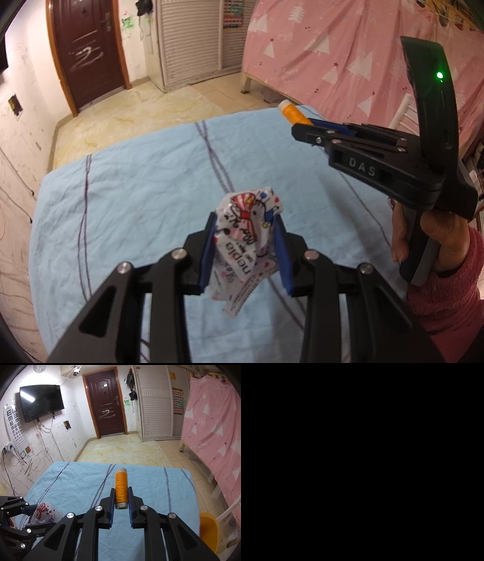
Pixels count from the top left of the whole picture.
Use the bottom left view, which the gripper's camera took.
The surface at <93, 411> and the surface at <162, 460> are 83.3 in apart.
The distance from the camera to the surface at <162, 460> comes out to 57.7 in.
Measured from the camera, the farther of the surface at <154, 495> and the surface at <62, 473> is the surface at <62, 473>.
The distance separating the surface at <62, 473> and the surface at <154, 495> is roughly 12.7 in.
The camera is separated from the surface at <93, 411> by 82.4 in.
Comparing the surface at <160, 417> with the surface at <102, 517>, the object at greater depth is the surface at <160, 417>.
